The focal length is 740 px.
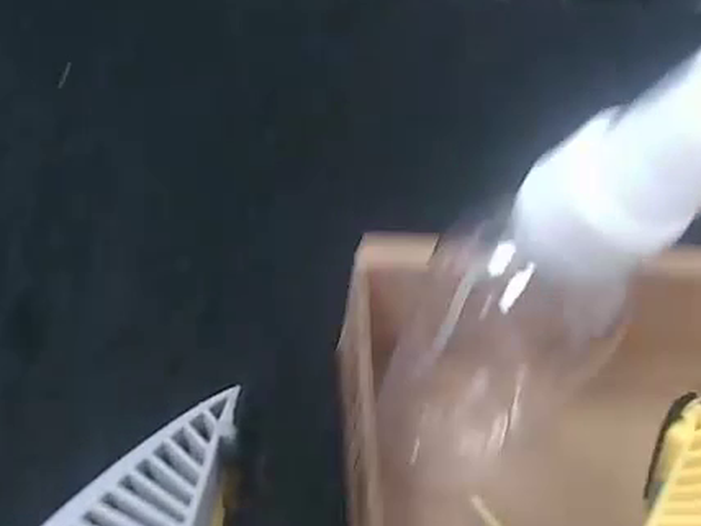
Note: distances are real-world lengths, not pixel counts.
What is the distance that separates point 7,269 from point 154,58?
102mm

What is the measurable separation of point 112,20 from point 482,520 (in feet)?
0.748

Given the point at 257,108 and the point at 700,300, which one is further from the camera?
the point at 257,108

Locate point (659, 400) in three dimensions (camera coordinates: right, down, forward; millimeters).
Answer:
(95, 43, 232)

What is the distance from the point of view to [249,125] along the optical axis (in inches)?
10.77

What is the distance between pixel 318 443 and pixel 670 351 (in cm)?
11.6

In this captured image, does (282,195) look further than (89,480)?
Yes

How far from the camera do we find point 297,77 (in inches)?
11.40

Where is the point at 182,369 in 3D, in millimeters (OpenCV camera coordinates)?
(-50, 32, 220)

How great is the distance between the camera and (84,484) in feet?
0.658

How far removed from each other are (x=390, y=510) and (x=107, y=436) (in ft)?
0.269

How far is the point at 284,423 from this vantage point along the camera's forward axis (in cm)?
21.5

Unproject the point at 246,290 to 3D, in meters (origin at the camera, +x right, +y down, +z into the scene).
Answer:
(-0.033, 0.009, 0.237)

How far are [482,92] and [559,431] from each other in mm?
140

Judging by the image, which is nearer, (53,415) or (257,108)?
(53,415)

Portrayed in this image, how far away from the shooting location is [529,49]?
315mm

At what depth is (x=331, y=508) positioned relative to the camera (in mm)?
204

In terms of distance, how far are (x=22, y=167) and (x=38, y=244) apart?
3.3 centimetres

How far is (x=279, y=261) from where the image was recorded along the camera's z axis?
0.801 feet

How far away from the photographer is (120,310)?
0.228 meters

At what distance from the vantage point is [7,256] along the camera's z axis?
0.233m
